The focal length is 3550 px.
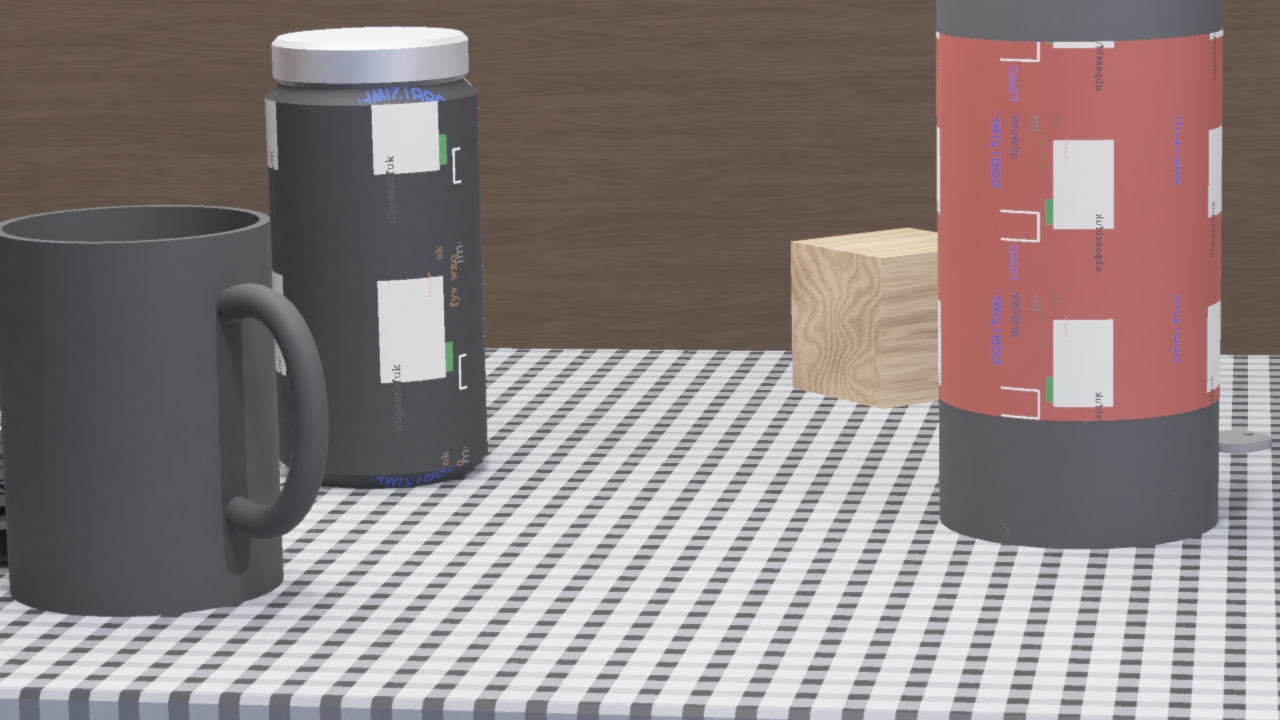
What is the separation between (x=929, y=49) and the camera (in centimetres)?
416.3

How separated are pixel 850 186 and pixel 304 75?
3043 millimetres

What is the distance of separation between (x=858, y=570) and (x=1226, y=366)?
366 mm

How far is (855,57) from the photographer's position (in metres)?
4.166

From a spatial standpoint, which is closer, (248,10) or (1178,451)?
(1178,451)

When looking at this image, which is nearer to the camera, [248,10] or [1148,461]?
[1148,461]

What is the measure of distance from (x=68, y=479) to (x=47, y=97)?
322.9 centimetres

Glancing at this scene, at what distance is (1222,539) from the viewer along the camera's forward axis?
3.590 ft

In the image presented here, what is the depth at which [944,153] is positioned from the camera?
1.097m

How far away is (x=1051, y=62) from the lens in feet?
3.480

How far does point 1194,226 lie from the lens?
3.544 feet

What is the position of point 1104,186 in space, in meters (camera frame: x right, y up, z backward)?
(0.139, 0.052, -1.065)

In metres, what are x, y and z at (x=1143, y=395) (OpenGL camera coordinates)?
(0.153, -0.011, -1.079)

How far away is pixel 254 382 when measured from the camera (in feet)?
3.402

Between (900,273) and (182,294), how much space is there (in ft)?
1.223

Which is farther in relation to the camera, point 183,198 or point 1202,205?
point 183,198

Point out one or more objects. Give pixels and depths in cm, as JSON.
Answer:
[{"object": "block", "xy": [866, 317], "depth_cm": 131.5}]

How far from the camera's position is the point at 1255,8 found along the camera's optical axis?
414.9 cm
